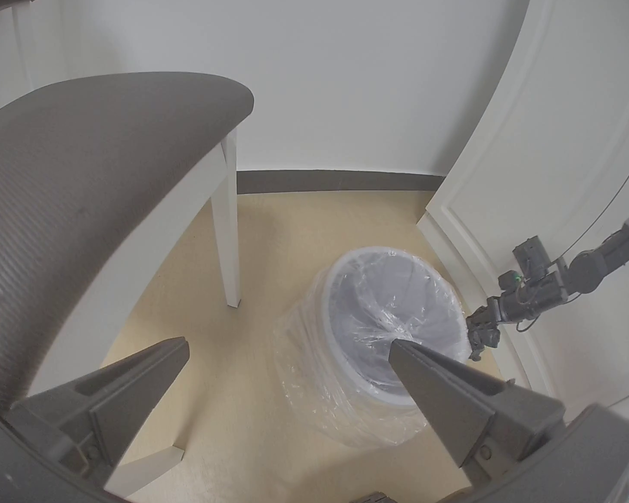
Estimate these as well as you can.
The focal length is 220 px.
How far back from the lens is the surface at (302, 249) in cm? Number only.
62.9
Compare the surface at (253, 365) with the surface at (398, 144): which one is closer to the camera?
surface at (253, 365)
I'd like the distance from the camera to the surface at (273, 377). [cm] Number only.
41.4
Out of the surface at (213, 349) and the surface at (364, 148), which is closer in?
surface at (213, 349)
